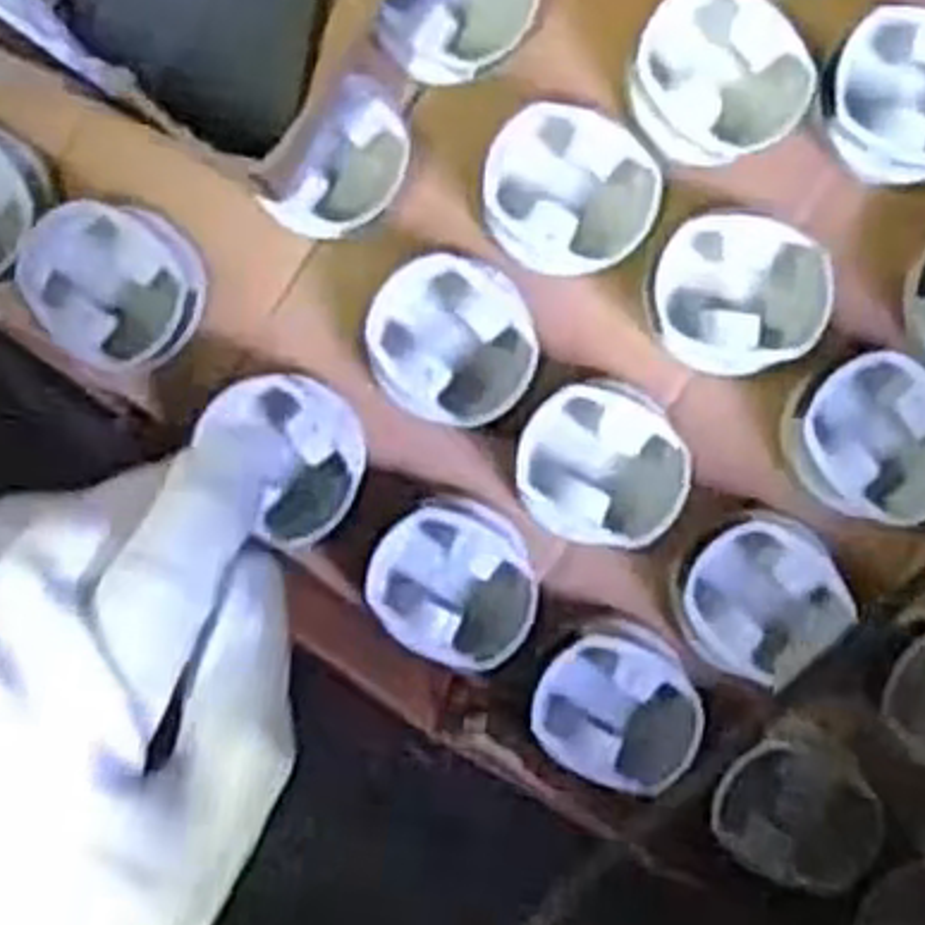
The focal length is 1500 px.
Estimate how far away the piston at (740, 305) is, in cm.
68.1
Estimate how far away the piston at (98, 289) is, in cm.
69.3
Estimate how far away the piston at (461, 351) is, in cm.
68.8
